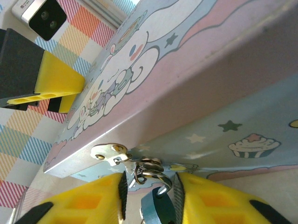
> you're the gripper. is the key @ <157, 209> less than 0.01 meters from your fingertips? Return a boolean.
false
